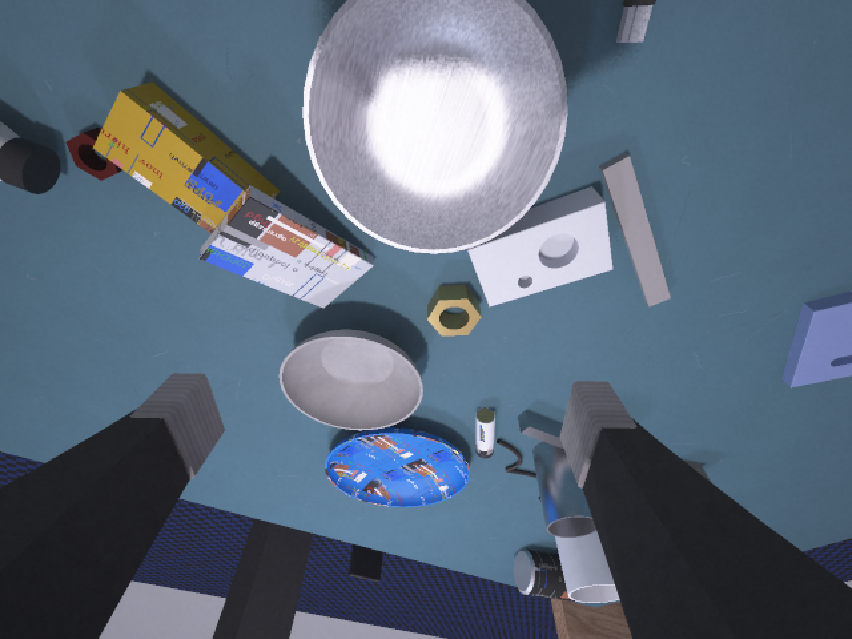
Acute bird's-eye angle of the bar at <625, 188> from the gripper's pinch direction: 57°
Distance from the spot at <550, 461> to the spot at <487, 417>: 99 mm
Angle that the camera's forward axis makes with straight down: 40°
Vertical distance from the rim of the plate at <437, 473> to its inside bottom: 22 mm
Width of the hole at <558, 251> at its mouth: 27 mm
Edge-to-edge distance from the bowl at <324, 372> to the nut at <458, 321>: 33 mm
